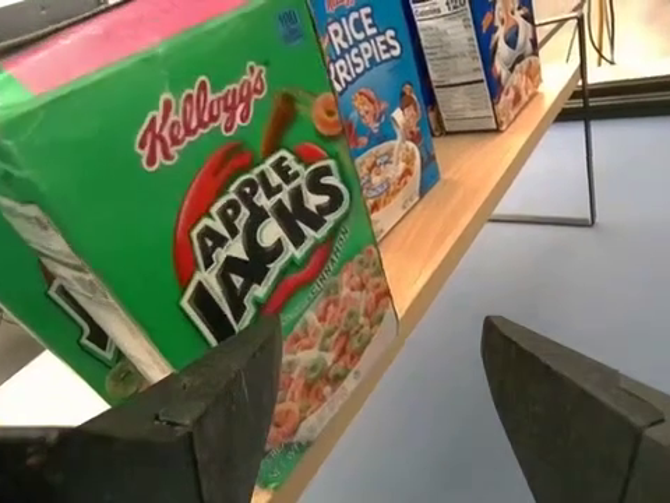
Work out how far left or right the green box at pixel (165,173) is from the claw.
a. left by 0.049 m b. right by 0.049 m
a.
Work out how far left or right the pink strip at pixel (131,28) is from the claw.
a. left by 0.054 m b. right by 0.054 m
a.
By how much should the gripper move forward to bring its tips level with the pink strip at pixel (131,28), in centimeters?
0.9 cm
